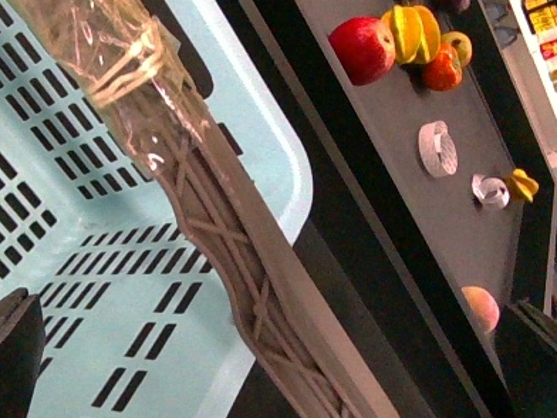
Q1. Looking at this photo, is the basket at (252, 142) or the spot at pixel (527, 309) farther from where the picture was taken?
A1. The basket at (252, 142)

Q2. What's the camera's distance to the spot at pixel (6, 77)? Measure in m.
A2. Around 0.377 metres

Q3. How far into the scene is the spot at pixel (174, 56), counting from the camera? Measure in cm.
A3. Around 10.4 centimetres

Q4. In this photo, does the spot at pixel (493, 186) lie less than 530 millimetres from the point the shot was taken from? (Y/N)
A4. N

